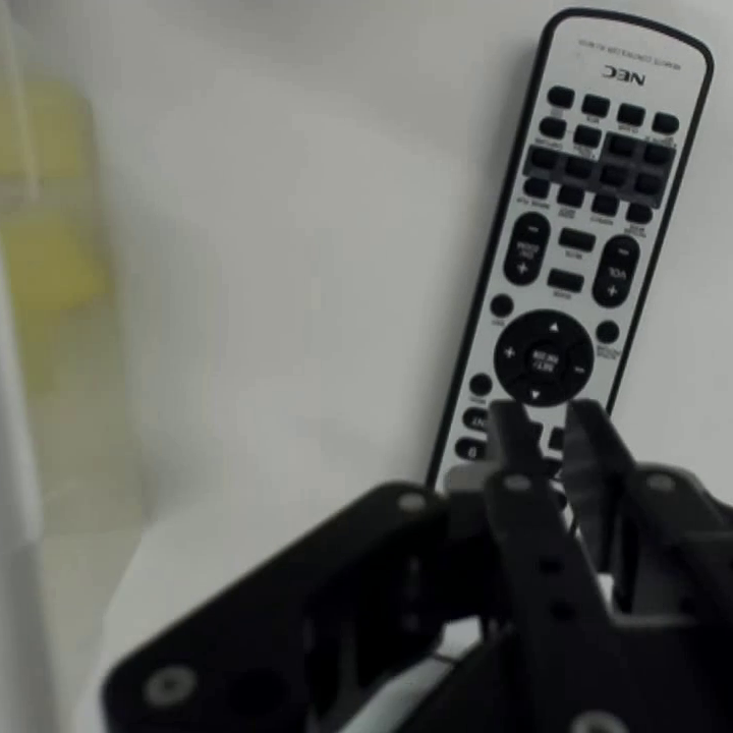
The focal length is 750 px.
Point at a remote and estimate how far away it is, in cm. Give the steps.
Position in the image: (565, 256)
Endpoints: (491, 238), (650, 280)
Size in the image = √((650 − 491)² + (280 − 238)²) = 164 px
Actual size ≈ 5.1 cm
Distance from the camera = focal length × actual size ÷ size in the image = 750 × 5.1 ÷ 164 = 23.3 cm
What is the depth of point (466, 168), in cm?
24.1
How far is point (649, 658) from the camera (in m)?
0.09
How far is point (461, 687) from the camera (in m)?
0.09
